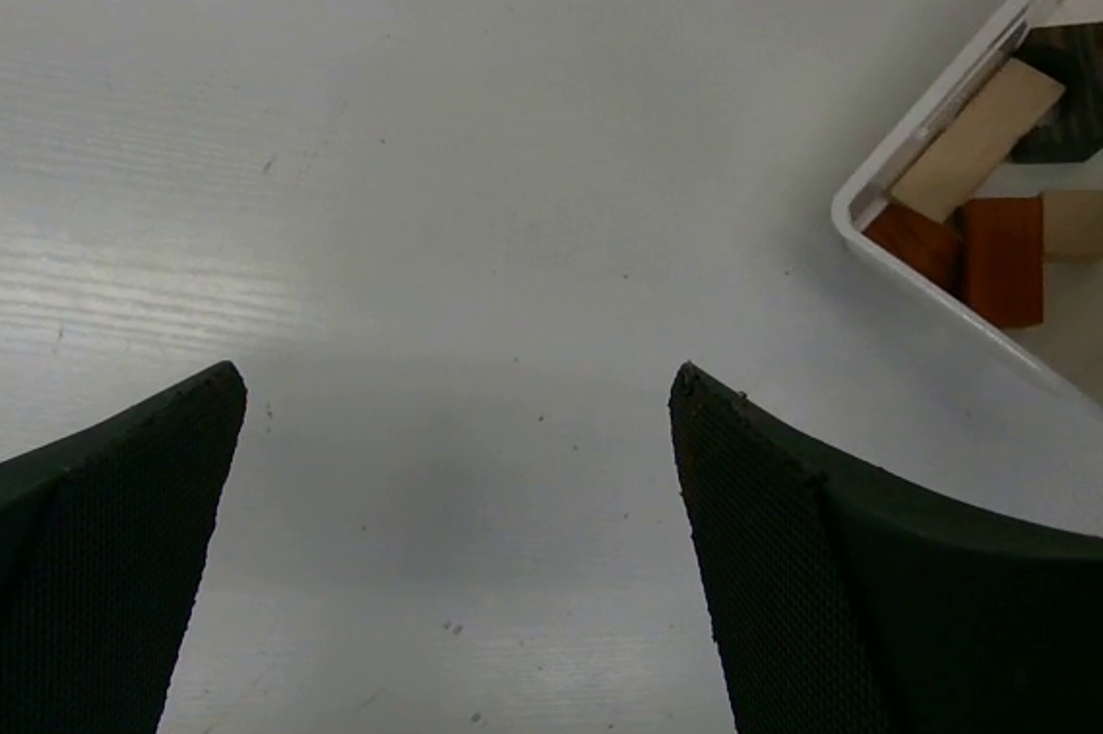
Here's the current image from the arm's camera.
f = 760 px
width across the dark brown block at (919,243): 25 mm
lens-to-dark brown block at (919,243) distance: 370 mm
the dark brown block at (919,243) real-world length: 43 mm
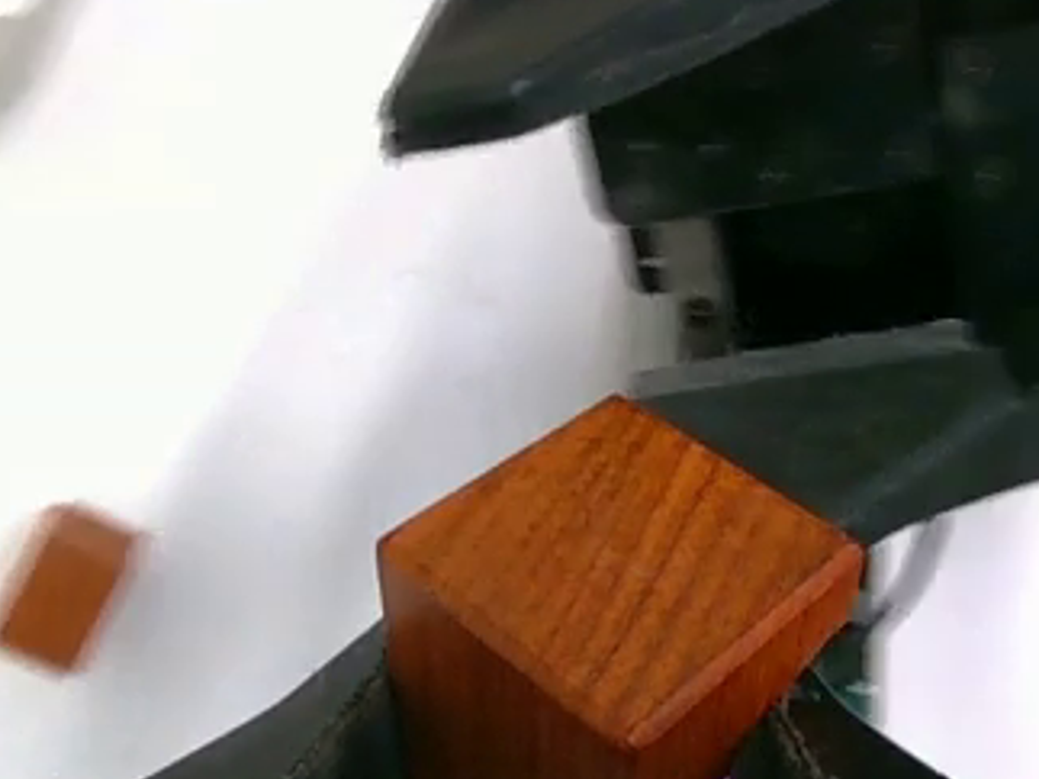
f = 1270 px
width across the block at (65,581): 30 mm
lens-to-block at (65,581) distance: 407 mm
the block at (65,581) real-world length: 52 mm
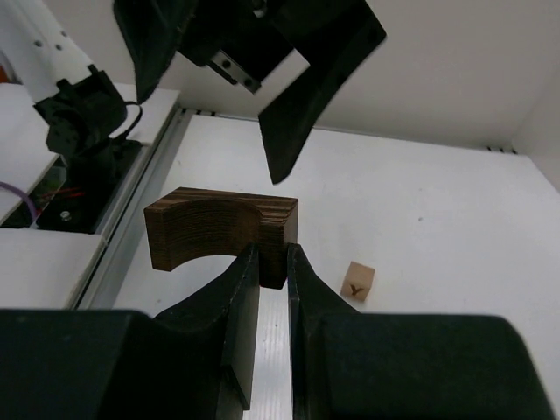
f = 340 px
lens-to-block at (359,280) distance: 394 mm
